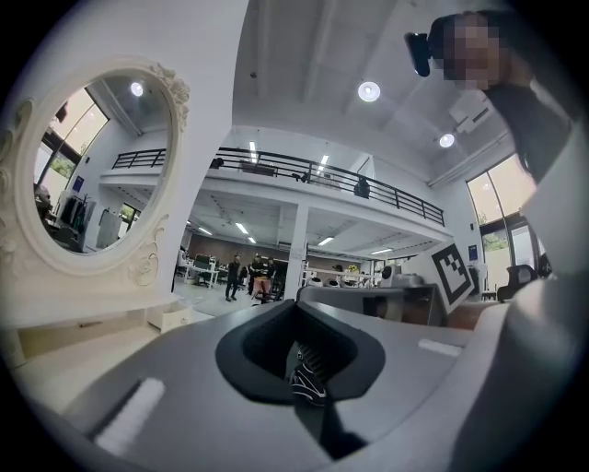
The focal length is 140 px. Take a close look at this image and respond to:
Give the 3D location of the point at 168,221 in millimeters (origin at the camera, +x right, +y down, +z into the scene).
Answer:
(-571, -57, 513)

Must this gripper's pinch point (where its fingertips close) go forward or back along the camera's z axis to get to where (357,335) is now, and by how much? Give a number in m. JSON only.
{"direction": "back", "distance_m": 0.053}

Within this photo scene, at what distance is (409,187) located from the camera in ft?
12.21

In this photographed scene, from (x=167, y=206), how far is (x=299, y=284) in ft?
7.39

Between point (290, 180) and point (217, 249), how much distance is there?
3898 mm

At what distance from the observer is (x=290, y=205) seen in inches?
111.89

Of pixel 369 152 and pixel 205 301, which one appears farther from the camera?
pixel 369 152

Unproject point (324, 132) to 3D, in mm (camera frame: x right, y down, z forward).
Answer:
(910, -2972, 3478)

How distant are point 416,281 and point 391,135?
5262mm

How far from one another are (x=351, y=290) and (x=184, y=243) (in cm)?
619.4

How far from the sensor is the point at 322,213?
2.99 m

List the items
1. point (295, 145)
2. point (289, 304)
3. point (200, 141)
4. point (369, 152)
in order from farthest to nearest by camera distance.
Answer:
point (295, 145), point (369, 152), point (200, 141), point (289, 304)

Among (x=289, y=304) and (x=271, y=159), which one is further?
(x=271, y=159)

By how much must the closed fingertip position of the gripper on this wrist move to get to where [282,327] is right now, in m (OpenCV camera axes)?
(-0.015, 0.013, -0.023)

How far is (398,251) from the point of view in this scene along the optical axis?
4434 mm

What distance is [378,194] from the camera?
3.25 metres

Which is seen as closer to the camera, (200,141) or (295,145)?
(200,141)

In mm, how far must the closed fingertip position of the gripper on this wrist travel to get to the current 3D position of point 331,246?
5087

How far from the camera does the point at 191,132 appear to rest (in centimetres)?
48.7

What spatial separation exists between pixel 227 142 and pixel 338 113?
375.0cm

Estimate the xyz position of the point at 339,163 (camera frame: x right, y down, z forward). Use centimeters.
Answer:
(162.0, -248.7, 446.8)

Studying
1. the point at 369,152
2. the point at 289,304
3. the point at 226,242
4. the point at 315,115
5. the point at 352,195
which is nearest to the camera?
the point at 289,304

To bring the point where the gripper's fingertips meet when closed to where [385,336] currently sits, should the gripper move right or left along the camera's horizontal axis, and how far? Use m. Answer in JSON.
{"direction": "right", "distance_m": 0.038}

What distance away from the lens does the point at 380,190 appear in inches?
130.97

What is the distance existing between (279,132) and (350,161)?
2.62 meters

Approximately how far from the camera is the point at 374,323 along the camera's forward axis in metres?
0.07

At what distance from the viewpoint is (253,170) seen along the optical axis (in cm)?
290.9
